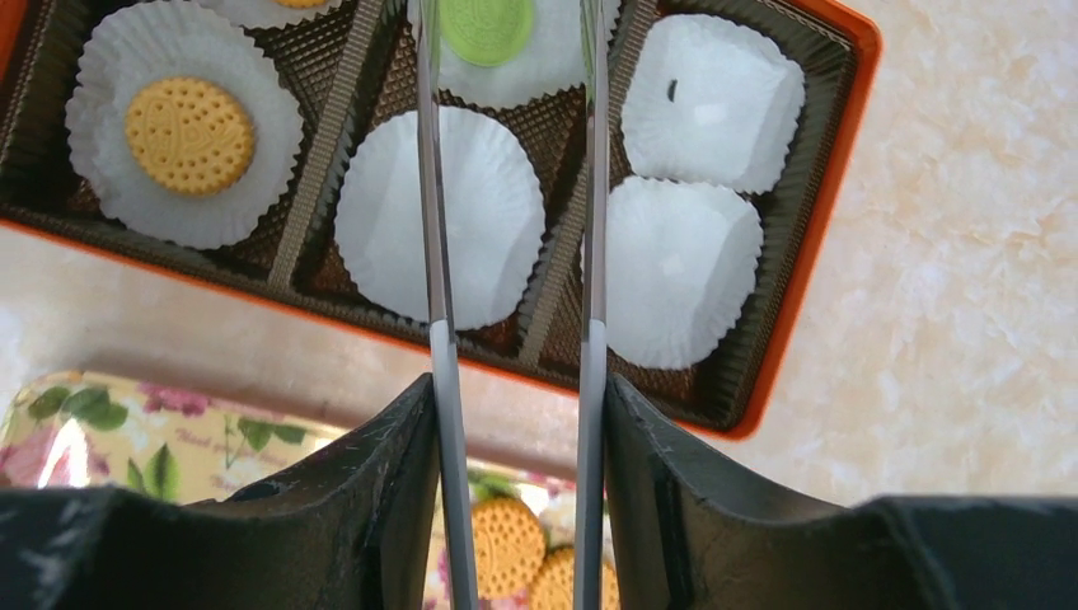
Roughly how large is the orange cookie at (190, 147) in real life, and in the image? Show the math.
Actual span: about 4.8 cm
Edge pixels: (190, 78), (190, 193)
Span in pixels = 193 - 78 = 115 px
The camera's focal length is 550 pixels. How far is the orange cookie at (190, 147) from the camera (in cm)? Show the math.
Distance = focal length * actual span / span in pixels = 550 * 4.8 / 115 = 23.0 cm
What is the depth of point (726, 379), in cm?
26.5
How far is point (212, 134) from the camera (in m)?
0.23
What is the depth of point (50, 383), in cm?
22.6
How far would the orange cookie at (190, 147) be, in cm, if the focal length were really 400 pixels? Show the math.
Distance = focal length * actual span / span in pixels = 400 * 4.8 / 115 = 16.7 cm
